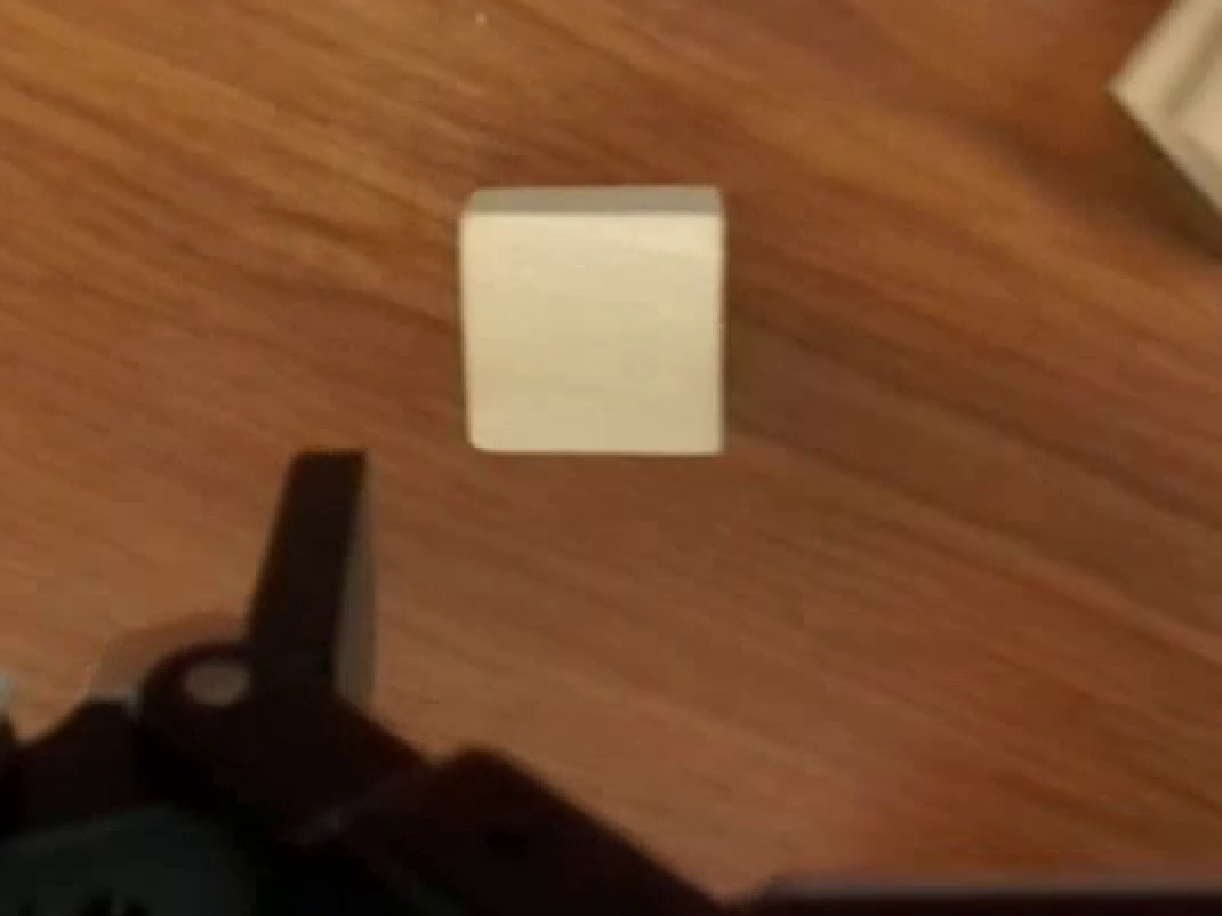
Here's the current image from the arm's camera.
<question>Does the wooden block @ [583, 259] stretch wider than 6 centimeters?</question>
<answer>No</answer>
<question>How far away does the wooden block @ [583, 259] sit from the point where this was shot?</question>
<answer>Around 18.0 centimeters</answer>
